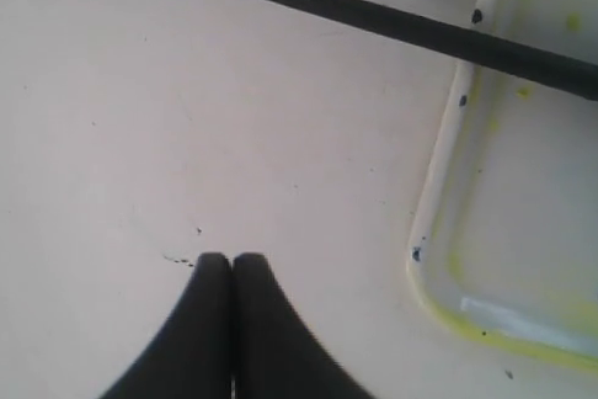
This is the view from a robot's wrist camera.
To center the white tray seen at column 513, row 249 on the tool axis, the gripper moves 12.2 cm right and 6.4 cm down.
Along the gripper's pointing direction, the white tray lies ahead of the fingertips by 12.5 cm.
